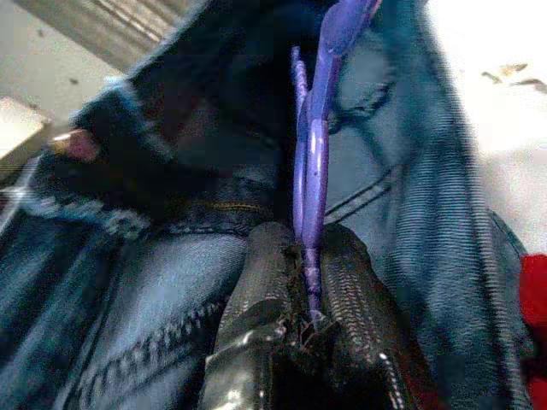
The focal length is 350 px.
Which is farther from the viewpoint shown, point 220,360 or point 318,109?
point 318,109

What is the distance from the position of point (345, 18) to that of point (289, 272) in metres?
0.060

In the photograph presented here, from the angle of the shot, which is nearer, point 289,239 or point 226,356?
point 226,356

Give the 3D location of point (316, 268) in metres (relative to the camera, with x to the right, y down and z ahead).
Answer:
(0.009, 0.014, 0.074)

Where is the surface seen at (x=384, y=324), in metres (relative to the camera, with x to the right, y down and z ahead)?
(0.019, 0.021, 0.059)

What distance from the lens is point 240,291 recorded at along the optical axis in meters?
0.065

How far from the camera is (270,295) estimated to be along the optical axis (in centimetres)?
6.2

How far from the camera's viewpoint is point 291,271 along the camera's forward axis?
0.222 feet

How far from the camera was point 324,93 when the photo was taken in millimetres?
85

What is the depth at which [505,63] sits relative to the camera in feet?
0.825

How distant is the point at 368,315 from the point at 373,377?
0.010 metres

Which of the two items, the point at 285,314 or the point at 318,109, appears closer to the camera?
the point at 285,314

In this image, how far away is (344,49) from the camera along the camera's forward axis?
8.3 centimetres

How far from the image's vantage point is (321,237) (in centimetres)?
7.8

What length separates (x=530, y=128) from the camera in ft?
0.696

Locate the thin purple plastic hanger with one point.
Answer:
(311, 145)
